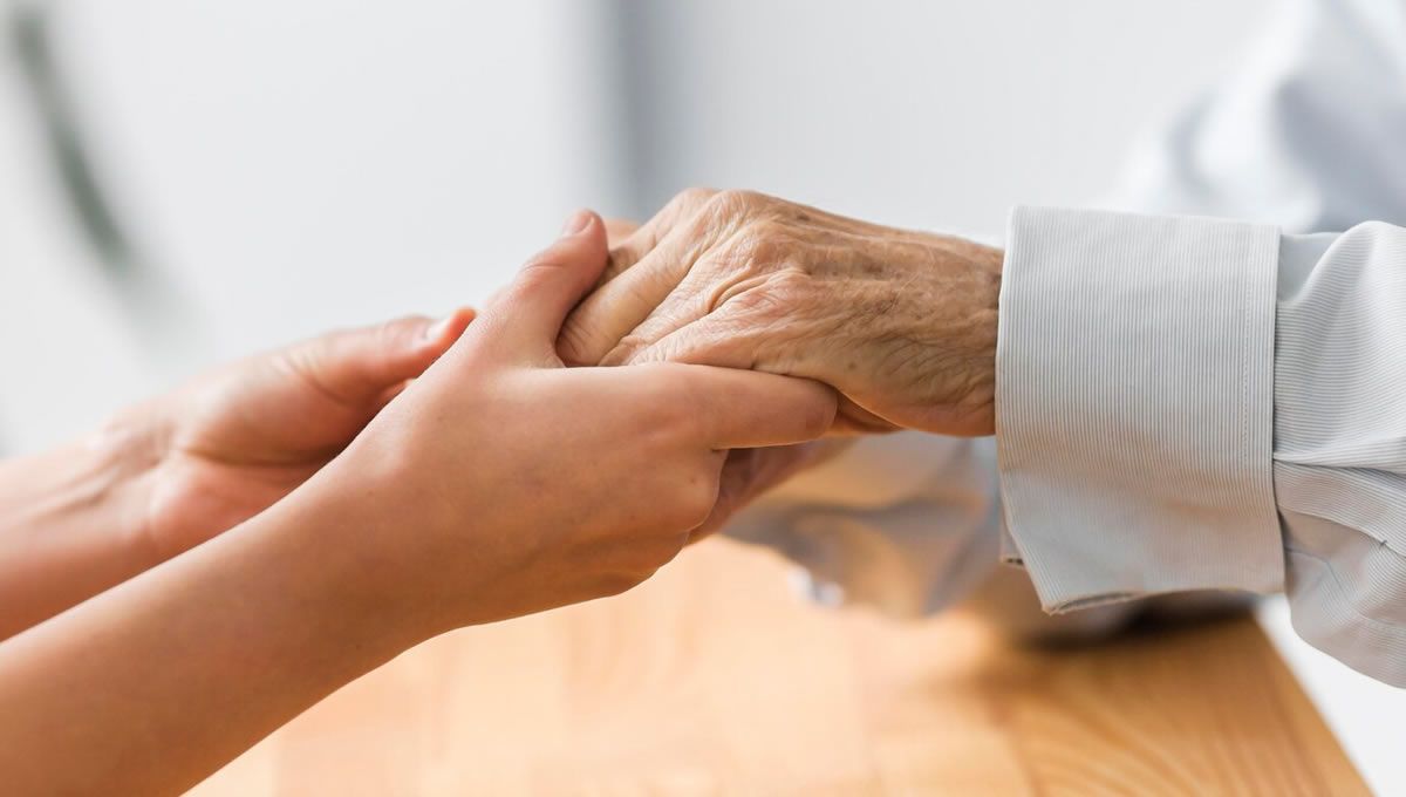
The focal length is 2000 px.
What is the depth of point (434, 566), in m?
0.563
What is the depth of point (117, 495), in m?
0.721
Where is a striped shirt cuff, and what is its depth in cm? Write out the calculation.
Location: (1138, 404)
Edges: (1126, 213), (1146, 593)
Apparent size = sqrt((1146 - 1126)**2 + (593 - 213)**2) = 381 px
Actual size ~ 12.0 cm
Depth = focal length * actual size / apparent size = 2000 * 12.0 / 381 = 63.0 cm
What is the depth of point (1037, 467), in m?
0.647
